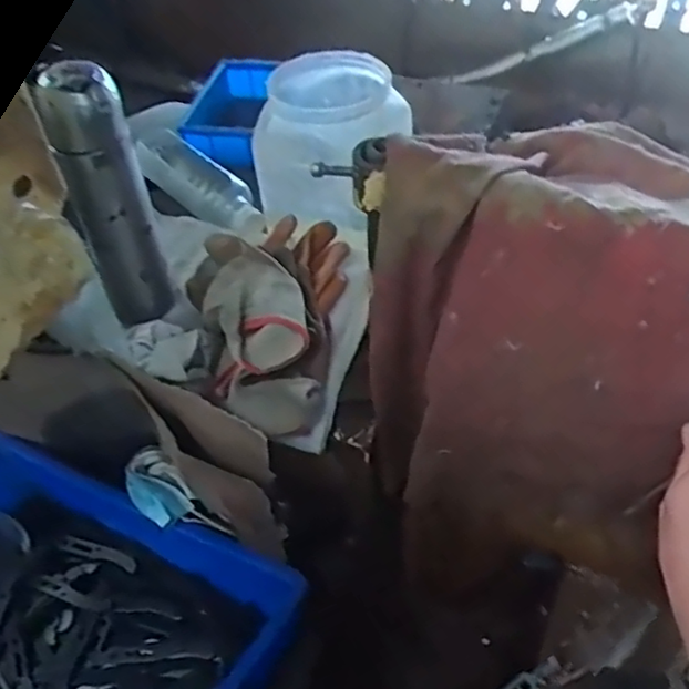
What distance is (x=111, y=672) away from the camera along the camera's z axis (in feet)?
2.314

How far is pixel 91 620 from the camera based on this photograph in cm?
72.7

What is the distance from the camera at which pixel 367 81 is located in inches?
29.76

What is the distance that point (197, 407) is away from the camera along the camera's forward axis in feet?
1.827

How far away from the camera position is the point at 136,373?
0.583 meters

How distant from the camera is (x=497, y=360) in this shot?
0.502 metres

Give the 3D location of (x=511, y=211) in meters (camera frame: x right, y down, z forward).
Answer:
(0.112, -0.090, 0.491)

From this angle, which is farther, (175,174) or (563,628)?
(175,174)

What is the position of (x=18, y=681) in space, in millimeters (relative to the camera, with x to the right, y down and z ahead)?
(-312, 323, 697)

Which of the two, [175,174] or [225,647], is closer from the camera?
[225,647]

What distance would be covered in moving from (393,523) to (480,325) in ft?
0.698

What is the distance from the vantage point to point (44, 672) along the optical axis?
2.331 ft

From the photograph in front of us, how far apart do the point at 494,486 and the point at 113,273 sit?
15.33 inches

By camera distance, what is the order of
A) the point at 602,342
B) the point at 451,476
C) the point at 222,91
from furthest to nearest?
the point at 222,91 → the point at 451,476 → the point at 602,342

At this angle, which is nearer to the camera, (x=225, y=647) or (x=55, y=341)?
(x=55, y=341)

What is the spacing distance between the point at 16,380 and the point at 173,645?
302 mm

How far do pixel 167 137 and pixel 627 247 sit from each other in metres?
0.624

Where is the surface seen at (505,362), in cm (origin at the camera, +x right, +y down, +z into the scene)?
(11.0, 1.2, 49.8)

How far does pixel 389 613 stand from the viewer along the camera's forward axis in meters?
0.641

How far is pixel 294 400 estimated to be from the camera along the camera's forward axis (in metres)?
0.588

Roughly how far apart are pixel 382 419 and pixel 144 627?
1.132ft

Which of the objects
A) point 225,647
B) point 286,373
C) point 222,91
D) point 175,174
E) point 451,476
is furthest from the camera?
point 222,91

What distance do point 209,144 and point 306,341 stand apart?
459mm
